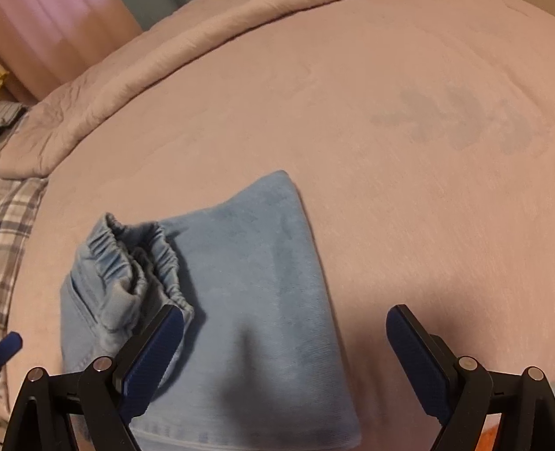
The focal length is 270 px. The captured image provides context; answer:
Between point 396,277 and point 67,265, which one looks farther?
point 67,265

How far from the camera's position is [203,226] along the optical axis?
225 mm

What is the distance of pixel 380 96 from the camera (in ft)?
0.79

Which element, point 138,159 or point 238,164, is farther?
point 138,159

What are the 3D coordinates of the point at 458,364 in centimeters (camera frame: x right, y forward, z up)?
(5.7, 6.3, -4.4)

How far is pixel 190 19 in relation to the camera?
656 millimetres

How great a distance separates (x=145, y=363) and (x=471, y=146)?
0.25 m

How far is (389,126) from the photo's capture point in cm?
21.5

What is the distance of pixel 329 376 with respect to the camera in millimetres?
137

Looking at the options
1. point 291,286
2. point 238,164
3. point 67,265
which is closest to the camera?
point 291,286

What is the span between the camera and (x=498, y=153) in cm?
16.0

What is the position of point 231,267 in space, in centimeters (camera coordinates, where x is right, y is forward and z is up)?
(-3.5, 20.2, -3.2)

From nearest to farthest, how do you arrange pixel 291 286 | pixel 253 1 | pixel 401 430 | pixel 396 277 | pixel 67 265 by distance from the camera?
pixel 401 430, pixel 396 277, pixel 291 286, pixel 67 265, pixel 253 1

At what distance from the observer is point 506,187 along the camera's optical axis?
0.477 ft

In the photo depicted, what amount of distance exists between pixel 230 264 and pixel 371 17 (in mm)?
472

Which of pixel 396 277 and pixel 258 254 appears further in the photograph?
pixel 258 254

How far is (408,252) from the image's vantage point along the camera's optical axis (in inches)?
6.15

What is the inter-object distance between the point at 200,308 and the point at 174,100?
0.41 m

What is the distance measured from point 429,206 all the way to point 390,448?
0.16m

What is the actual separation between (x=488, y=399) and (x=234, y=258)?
184 mm

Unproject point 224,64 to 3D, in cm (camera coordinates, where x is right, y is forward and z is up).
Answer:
(-10.2, 44.0, 30.3)

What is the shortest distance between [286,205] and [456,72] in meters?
0.25

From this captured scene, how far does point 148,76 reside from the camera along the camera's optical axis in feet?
1.78
